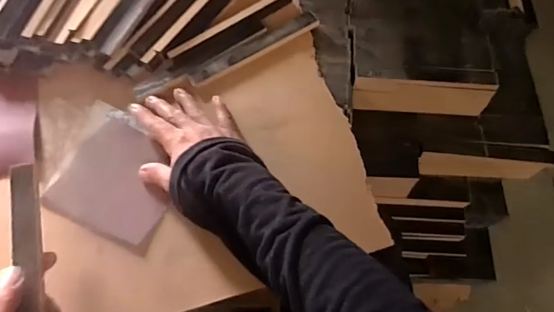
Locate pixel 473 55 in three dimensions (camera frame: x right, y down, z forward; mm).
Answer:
(246, -126, 497)

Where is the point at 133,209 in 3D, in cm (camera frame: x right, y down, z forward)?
(-14.2, 5.3, 44.1)

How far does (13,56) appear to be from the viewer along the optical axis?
1.656ft

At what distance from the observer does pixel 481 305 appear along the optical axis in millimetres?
909

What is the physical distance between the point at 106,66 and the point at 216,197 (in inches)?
8.78

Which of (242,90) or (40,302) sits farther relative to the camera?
(242,90)

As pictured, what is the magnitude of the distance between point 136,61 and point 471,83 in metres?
0.40

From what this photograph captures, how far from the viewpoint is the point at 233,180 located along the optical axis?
0.38m

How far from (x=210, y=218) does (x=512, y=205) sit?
3.338 feet

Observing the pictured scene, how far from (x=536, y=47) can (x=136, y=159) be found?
58.30 inches

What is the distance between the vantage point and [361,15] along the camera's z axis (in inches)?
21.08

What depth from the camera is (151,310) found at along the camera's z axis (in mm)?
421

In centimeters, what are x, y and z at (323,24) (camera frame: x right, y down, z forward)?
(6.0, -16.9, 52.9)

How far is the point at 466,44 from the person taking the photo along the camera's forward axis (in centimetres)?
50.6

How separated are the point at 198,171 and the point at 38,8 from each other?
0.30 meters

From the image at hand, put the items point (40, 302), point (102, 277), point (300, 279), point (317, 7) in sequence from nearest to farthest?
point (300, 279) < point (40, 302) < point (102, 277) < point (317, 7)

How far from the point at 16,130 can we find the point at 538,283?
1143 millimetres

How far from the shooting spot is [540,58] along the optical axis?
54.41 inches

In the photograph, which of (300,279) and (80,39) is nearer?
(300,279)

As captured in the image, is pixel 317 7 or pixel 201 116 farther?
pixel 317 7

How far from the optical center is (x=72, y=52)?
1.652ft

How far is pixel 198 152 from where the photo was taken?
1.318ft

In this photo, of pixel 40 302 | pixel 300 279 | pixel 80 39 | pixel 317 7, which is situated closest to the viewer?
pixel 300 279
